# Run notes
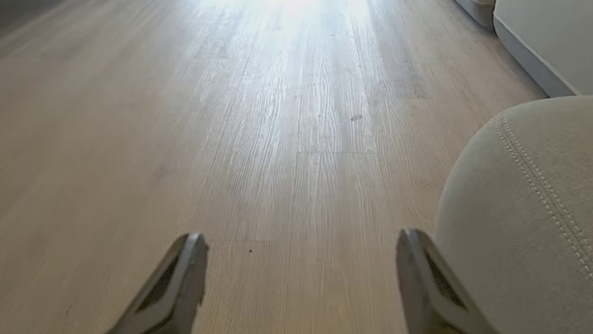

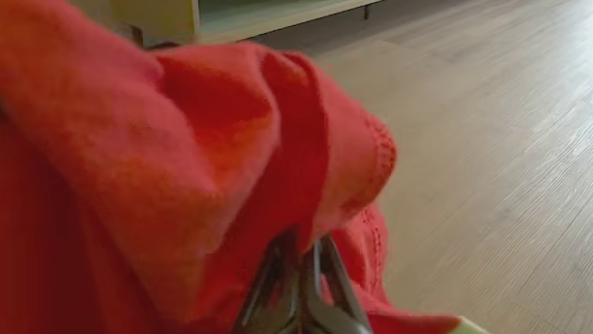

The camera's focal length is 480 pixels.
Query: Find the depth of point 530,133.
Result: 123.0cm
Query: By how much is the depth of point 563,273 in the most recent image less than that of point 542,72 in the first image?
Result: 39.6cm
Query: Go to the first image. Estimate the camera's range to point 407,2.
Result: 207.9cm
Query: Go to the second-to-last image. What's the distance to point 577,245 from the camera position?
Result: 31.7cm
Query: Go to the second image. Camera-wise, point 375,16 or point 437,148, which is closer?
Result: point 437,148
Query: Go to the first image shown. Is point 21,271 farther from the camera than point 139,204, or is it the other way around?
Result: point 139,204
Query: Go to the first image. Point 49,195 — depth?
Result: 96.3cm
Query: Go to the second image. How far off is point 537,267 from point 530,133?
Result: 51.2cm
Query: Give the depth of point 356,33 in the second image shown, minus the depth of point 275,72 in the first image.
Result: 39.6cm
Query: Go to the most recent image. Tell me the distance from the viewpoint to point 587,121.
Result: 129.2cm
